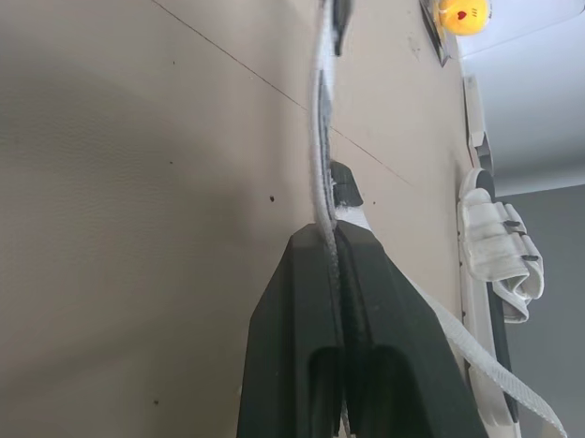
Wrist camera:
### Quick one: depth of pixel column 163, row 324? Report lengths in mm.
86 millimeters

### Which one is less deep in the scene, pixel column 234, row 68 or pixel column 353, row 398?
pixel column 353, row 398

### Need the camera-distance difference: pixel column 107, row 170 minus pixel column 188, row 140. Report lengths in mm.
-22 millimeters

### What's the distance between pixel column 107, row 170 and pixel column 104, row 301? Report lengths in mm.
29 millimeters

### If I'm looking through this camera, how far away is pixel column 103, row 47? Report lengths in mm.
90 millimeters

